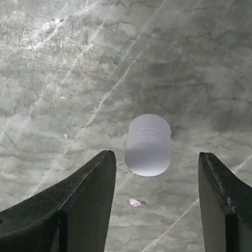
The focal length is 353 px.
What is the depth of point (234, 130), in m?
0.166
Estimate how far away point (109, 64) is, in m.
0.147
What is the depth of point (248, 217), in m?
0.076
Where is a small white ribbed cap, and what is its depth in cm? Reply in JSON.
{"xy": [149, 146], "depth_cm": 14.5}
